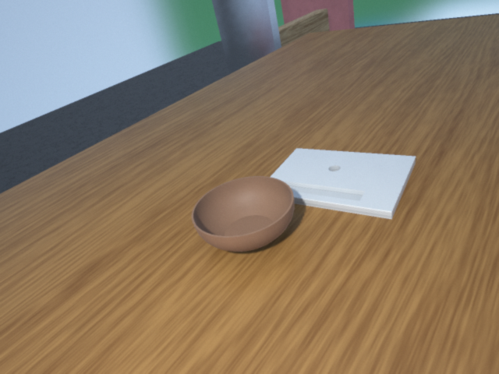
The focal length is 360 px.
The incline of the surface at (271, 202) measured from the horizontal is 45 degrees.
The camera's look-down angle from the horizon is 30 degrees.
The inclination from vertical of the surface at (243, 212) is 58 degrees.
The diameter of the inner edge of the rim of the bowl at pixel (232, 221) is 9.4cm.
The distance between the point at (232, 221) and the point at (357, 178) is 14.0cm.
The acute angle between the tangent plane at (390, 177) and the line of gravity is 90 degrees.
